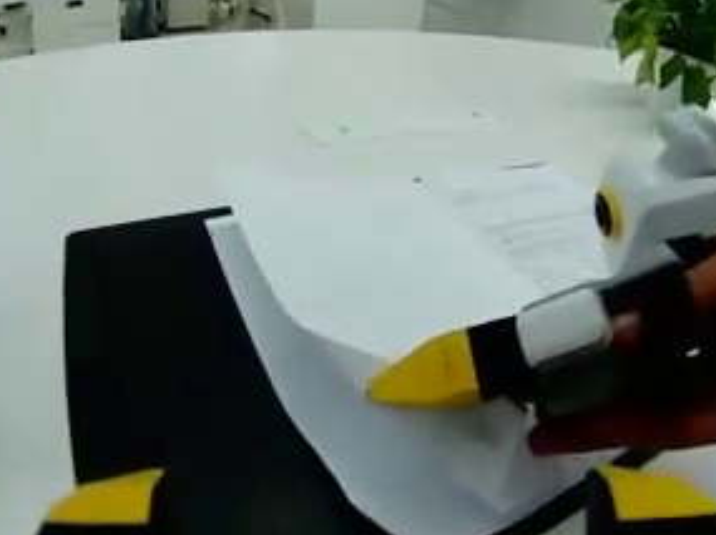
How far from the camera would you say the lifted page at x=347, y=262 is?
Looks like 0.362 m.

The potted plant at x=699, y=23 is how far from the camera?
That's 0.722 m.

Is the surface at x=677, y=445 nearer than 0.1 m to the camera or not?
No

